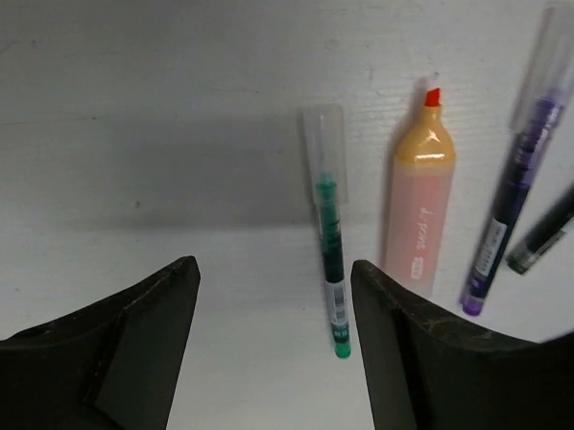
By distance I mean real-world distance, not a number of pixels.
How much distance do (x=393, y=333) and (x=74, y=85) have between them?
5.51 inches

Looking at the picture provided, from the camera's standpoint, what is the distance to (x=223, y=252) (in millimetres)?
183

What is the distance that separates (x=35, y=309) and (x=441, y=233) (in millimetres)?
212

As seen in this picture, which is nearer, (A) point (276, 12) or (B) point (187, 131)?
(A) point (276, 12)

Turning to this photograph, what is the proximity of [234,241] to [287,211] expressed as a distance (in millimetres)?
30

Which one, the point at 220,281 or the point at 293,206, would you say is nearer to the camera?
the point at 293,206

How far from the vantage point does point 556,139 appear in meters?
0.155

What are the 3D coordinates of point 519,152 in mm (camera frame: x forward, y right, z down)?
(155, 96, -26)

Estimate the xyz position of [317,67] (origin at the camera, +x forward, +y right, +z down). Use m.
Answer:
(0.139, 0.011, -0.054)

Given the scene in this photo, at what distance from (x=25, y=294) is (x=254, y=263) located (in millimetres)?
123

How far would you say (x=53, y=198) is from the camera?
0.165 m

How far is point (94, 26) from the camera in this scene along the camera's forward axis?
5.15 inches

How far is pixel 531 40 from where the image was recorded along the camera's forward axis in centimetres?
13.6

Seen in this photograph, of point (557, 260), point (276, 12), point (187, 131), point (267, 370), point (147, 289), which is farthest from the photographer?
point (267, 370)

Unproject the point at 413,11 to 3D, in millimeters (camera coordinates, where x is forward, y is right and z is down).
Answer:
(130, 43, -70)

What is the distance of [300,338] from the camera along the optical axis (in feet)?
0.707

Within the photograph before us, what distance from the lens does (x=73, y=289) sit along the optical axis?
193mm

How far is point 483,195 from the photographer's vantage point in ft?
0.554

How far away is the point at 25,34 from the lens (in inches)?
5.18

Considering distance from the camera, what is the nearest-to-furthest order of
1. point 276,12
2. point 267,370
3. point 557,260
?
point 276,12 → point 557,260 → point 267,370

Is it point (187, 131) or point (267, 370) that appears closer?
point (187, 131)

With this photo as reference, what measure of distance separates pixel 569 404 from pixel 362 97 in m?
0.126

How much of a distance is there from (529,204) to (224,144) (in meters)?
0.140
